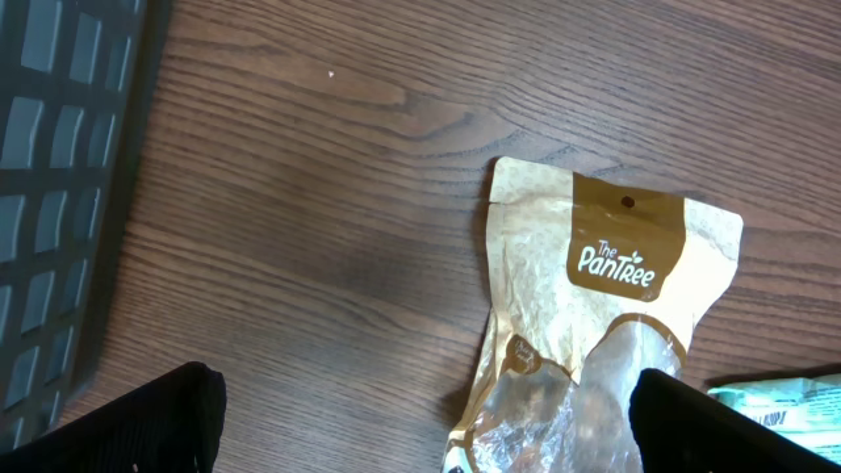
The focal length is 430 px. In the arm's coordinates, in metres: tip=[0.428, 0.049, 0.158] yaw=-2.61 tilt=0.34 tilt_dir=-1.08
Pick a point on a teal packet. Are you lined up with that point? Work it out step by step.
Teal packet: pixel (793, 405)
Where the gripper would land: (417, 262)
Gap right in the image ≈ 0.217 m
Gap up in the image ≈ -0.079 m
Image right, in the arm's axes = (cos(yaw), sin(yaw)) = (cos(-2.61), sin(-2.61)) = (-0.862, -0.507)
Image up, in the arm's axes = (-sin(yaw), cos(yaw)) = (0.507, -0.862)
Move = gap right * image right + gap up * image up = 0.217 * (-0.862, -0.507) + (-0.079) * (0.507, -0.862) = (-0.227, -0.042) m
New position = tip + move = (0.428, 0.049) + (-0.227, -0.042) = (0.201, 0.007) m
Distance to move = sqrt((-0.227)^2 + (-0.042)^2) = 0.231 m
Lined up (within 0.02 m)? 0.231 >= 0.02, so no
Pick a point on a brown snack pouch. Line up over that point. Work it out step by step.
Brown snack pouch: pixel (614, 256)
Where the gripper would land: (417, 262)
Gap right in the image ≈ 0.105 m
Gap up in the image ≈ 0.008 m
Image right, in the arm's axes = (cos(yaw), sin(yaw)) = (cos(-2.61), sin(-2.61)) = (-0.862, -0.507)
Image up, in the arm's axes = (-sin(yaw), cos(yaw)) = (0.507, -0.862)
Move = gap right * image right + gap up * image up = 0.105 * (-0.862, -0.507) + 0.008 * (0.507, -0.862) = (-0.086, -0.060) m
New position = tip + move = (0.428, 0.049) + (-0.086, -0.060) = (0.342, -0.011) m
Distance to move = sqrt((-0.086)^2 + (-0.060)^2) = 0.105 m
Lined up before moving (within 0.02 m)? 0.105 >= 0.02, so no
